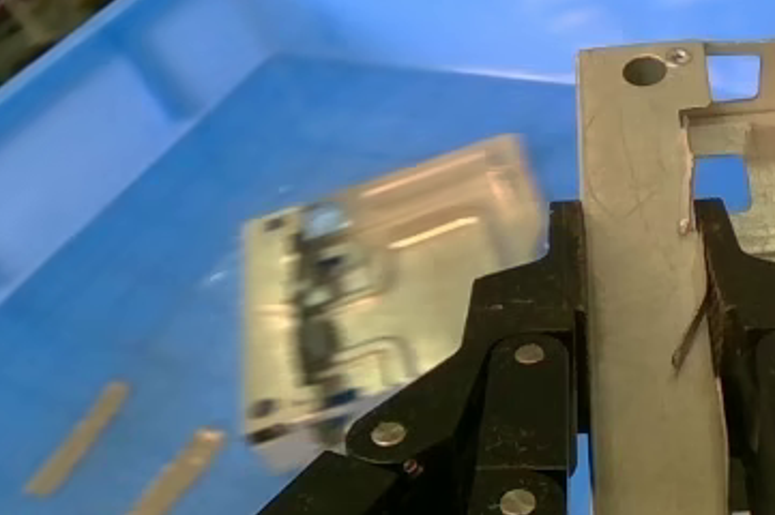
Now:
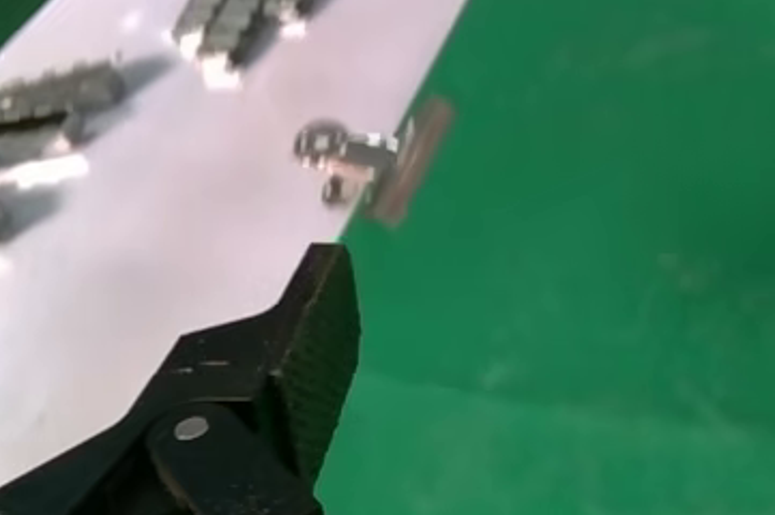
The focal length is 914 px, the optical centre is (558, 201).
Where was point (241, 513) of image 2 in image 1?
on the gripper
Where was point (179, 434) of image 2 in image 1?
on the gripper
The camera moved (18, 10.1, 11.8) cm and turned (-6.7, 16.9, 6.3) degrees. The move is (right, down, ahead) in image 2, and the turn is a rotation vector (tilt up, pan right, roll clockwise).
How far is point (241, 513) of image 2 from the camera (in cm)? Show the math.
In image 1: it moves with the camera, so can't triangulate
Depth ~ 9.4 cm
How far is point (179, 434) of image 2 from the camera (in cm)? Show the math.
In image 1: it moves with the camera, so can't triangulate
Depth ~ 10.6 cm
